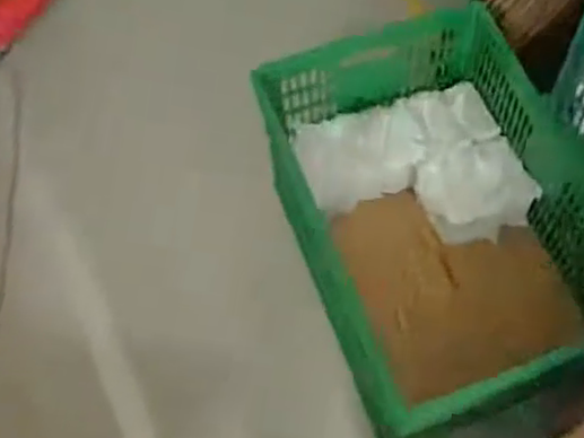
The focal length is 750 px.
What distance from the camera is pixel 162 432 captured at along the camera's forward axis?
1537mm

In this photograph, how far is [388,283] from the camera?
1485 mm

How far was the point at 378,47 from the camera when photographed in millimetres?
1434

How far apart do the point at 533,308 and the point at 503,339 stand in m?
0.082

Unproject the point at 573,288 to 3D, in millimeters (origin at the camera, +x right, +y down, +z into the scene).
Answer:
(523, 130, 1360)

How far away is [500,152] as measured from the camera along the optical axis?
4.550 feet

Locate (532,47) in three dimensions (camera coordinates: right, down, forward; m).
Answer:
(0.455, -0.323, 1.367)

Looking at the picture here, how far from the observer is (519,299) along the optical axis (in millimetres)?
1410

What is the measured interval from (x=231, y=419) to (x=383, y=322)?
1.166 feet

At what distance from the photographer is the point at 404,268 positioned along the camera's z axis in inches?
57.81

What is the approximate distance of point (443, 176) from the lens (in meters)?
1.403

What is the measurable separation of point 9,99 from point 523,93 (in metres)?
1.150

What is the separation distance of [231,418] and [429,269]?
0.491 metres

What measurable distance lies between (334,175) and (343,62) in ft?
0.749

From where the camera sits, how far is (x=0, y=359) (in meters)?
1.547

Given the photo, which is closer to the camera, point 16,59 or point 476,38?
point 476,38

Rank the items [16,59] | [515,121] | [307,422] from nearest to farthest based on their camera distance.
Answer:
[515,121] → [307,422] → [16,59]

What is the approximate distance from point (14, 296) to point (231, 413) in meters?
0.495

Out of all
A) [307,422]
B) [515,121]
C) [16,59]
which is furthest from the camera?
[16,59]

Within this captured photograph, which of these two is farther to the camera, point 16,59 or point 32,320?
point 16,59

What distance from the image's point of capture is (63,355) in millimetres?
1578

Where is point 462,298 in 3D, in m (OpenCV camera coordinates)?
(0.325, 0.151, 1.414)

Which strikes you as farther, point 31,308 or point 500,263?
point 31,308
